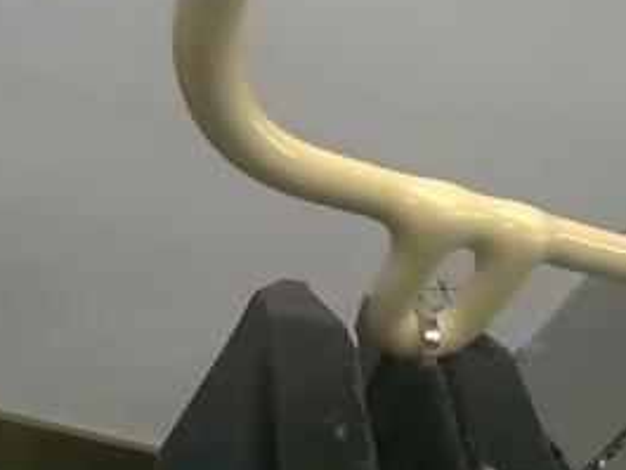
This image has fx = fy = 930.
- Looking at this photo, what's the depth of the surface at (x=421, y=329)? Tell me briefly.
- The camera is separated from the surface at (x=421, y=329) by 83 mm.
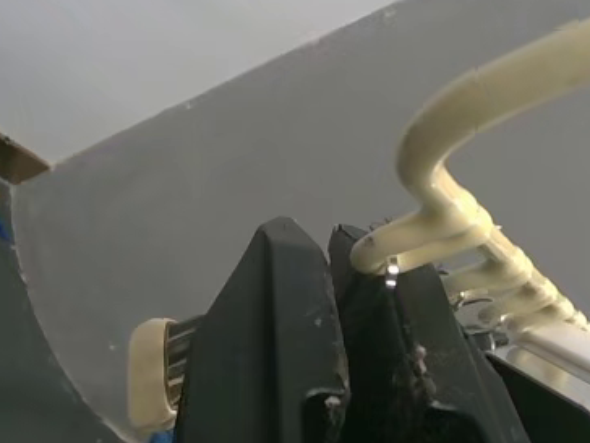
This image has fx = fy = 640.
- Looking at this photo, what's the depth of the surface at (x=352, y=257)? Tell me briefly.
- The camera is separated from the surface at (x=352, y=257) by 84 mm.
